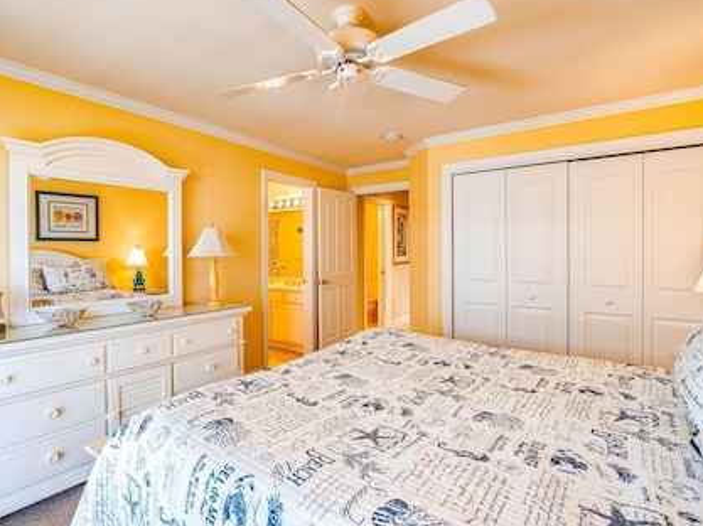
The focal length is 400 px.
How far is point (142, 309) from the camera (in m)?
2.56
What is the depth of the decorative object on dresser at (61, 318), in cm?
234.9
